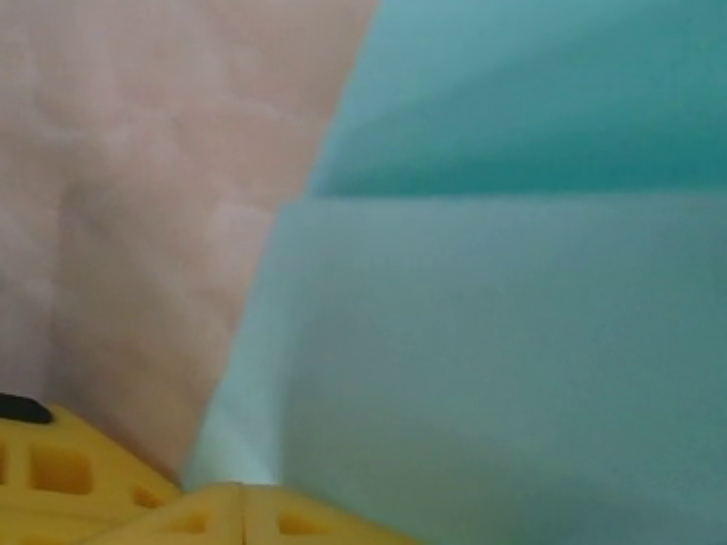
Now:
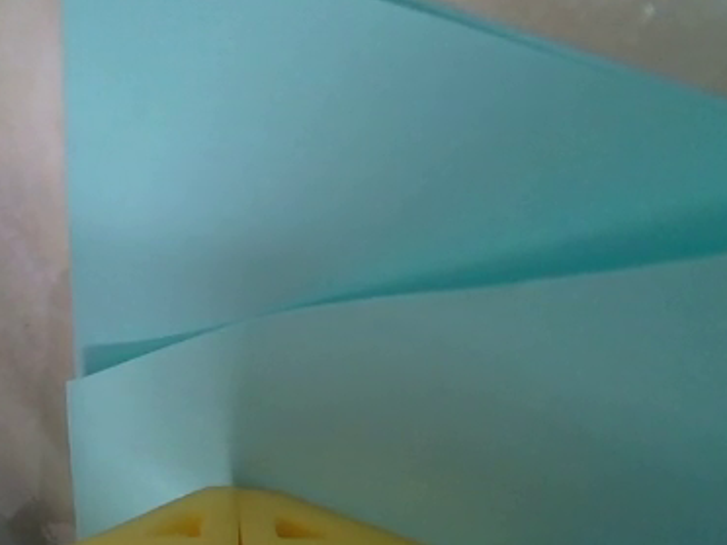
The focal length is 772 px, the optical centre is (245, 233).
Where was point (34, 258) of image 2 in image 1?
[225, 34]
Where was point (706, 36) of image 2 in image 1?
out of view
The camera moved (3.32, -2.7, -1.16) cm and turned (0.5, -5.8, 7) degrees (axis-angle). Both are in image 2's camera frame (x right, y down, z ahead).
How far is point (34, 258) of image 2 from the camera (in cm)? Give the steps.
Same point in image 1: (225, 34)
Lens distortion: small
Without the rotation = (225, 34) rotated by (-0.5, 5.8, -7) degrees = (279, 40)
Shift in x = 279 − 34 = 245 px
Pixels from centre = 279 − 245 = 34 px
Depth = (focal length × move right − pixels from centre × move ahead) / shift = (772 × 3.32 − 34 × (-1.16)) / 245 = (2563.04 − (-39.44)) / 245 = 2602.48 / 245 = 10.6 cm
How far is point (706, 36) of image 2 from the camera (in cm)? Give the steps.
Same point in image 1: out of view, so can't triangulate
Depth ≈ 4.3 cm
